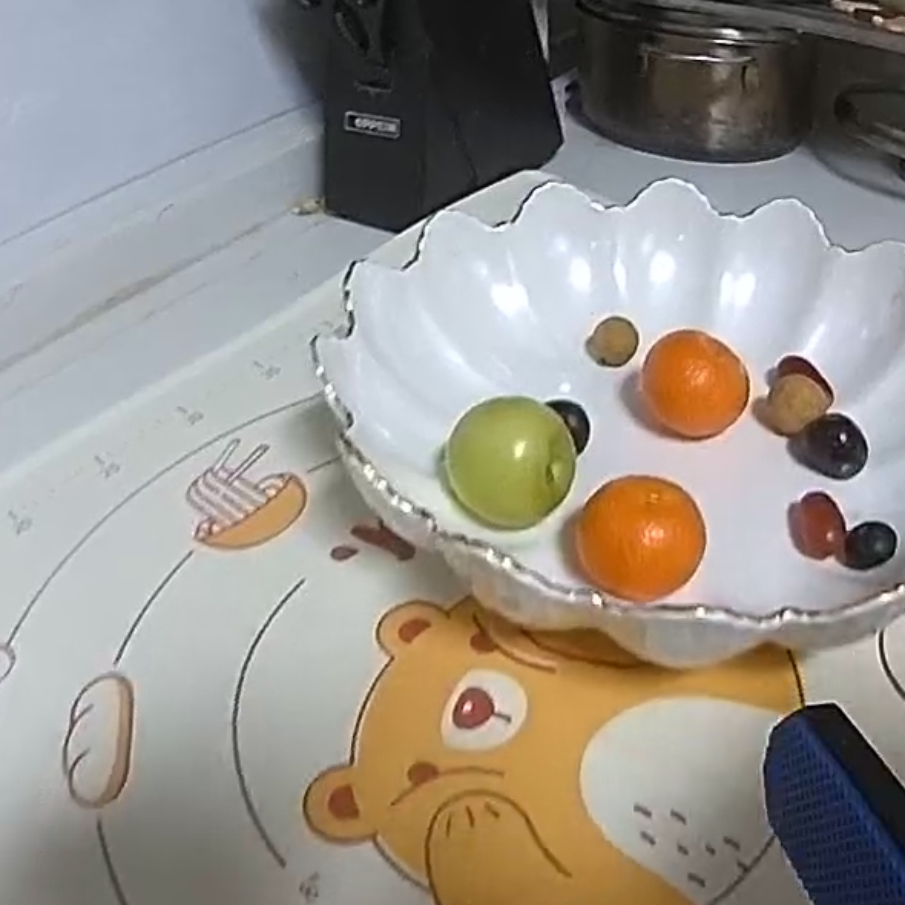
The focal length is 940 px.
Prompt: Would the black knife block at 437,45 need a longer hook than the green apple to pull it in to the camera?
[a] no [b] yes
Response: b

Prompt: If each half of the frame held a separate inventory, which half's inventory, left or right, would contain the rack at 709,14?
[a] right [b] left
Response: a

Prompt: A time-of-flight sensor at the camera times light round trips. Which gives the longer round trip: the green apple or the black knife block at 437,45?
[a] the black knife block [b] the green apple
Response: a

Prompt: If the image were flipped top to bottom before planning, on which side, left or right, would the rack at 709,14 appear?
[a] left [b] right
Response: b

